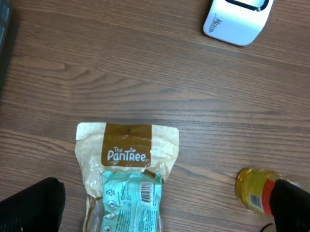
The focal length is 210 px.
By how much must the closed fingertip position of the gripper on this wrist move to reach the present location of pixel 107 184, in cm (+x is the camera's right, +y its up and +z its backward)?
(-6.4, -5.5, -17.9)

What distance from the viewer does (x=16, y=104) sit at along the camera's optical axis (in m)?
0.338

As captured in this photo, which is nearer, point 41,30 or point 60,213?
point 60,213

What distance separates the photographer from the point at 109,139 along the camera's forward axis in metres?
0.308

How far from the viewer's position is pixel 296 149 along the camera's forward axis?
34.9cm

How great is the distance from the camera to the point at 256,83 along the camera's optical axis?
1.197 ft

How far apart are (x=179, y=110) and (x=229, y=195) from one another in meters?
0.159

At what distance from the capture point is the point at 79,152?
30.9 centimetres

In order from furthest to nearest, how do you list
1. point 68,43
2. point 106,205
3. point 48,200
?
point 68,43
point 106,205
point 48,200

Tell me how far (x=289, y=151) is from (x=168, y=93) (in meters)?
0.231

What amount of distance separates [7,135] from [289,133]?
46.2 cm

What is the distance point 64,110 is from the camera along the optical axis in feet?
1.119

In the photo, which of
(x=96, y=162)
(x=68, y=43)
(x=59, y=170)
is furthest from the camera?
(x=68, y=43)

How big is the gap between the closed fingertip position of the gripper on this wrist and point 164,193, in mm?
250

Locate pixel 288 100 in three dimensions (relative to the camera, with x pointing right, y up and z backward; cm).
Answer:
(23.8, 2.8, -36.3)

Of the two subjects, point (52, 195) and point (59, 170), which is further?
point (59, 170)

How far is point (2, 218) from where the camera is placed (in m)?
0.064

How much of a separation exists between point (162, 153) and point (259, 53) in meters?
0.256

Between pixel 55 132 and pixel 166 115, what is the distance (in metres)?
0.177

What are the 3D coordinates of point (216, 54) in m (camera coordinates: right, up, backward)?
(0.110, 0.110, -0.370)

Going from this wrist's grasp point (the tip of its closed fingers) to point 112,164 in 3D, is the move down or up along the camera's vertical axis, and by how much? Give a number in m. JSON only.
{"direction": "down", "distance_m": 0.034}

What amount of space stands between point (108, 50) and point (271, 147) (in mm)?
323

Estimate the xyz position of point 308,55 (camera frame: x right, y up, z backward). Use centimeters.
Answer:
(28.8, 11.3, -37.9)

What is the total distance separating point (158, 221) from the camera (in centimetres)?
28.1

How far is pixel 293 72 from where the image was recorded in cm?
37.2

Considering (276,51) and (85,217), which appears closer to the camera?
(85,217)

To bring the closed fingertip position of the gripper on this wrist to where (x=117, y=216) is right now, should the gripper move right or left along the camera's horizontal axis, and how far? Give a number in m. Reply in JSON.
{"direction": "left", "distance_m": 0.051}
